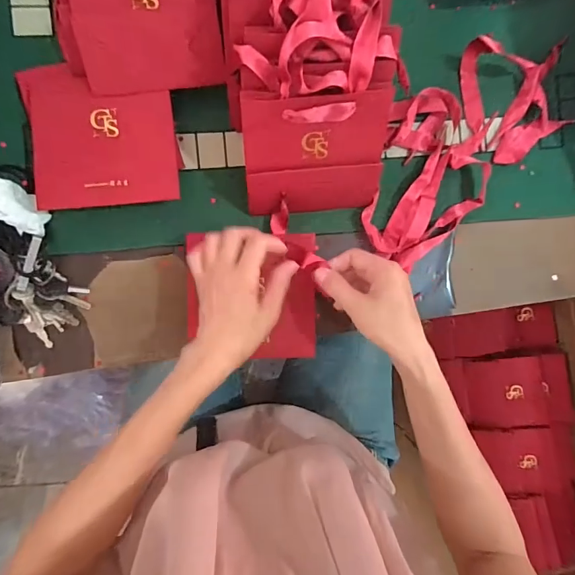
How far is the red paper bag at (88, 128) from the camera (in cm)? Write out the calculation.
Edge pixels: (31, 137), (175, 137)
True size ≈ 14.9 cm
Size in pixels = 175 − 31 = 144 px
Focal length ≈ 400 px
Depth = focal length × true size / size in pixels = 400 × 14.9 / 144 = 41.4 cm
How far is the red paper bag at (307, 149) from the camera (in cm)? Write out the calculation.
Edge pixels: (242, 137), (386, 137)
True size ≈ 14.3 cm
Size in pixels = 386 − 242 = 144 px
Depth = focal length × true size / size in pixels = 400 × 14.3 / 144 = 39.7 cm
